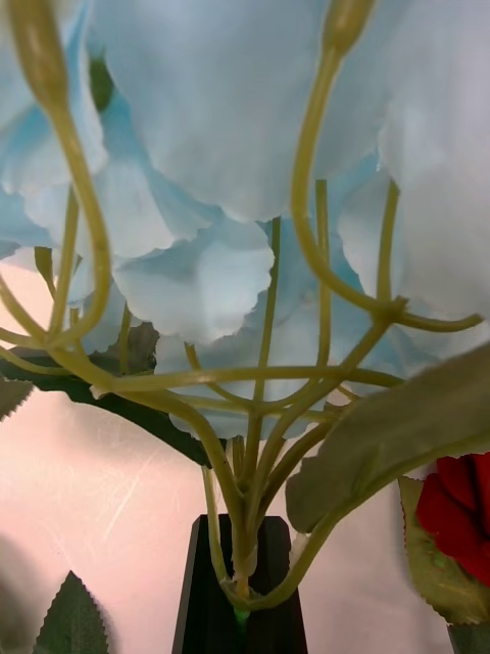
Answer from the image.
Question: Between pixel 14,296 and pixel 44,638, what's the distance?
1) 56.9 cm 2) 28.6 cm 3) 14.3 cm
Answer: 3

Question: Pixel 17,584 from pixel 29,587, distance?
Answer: 0.5 cm

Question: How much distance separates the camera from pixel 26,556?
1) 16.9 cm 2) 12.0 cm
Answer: 1

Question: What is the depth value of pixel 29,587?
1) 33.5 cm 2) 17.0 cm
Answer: 2

